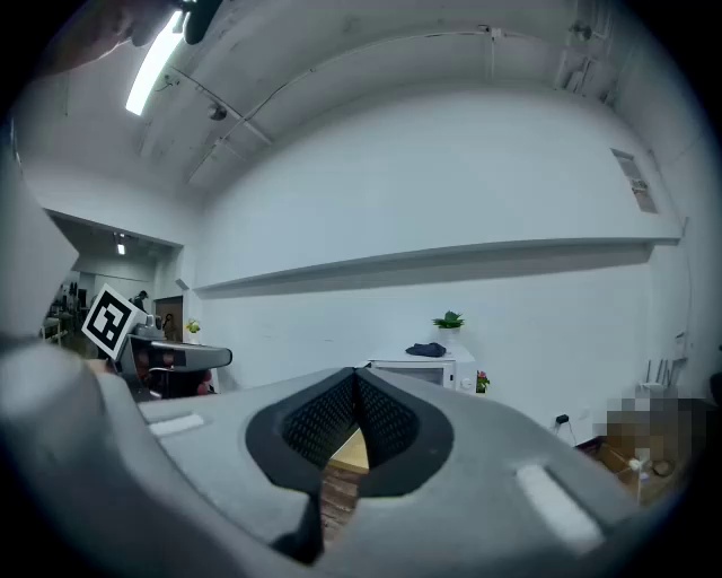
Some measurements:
point (446, 237) z distance from camera: 76.9 cm
distance between point (476, 376) and point (323, 253): 99.6 cm
point (323, 253)/point (240, 158) farther from lens: point (240, 158)
farther one between point (476, 376) and point (249, 355): point (249, 355)
point (373, 157) camera depth: 97.8 cm
